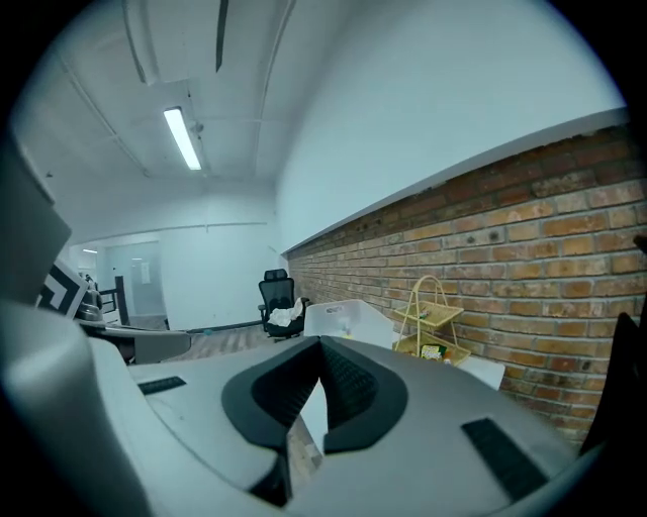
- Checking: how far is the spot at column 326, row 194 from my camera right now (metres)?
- 1.045 m.
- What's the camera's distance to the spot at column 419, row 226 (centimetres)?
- 59.8 cm.
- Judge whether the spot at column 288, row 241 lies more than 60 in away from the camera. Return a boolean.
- True
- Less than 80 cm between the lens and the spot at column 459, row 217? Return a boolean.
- True
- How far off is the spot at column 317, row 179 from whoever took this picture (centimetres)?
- 113.9 cm.
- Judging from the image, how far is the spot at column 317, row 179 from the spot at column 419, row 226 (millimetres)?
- 864 mm.
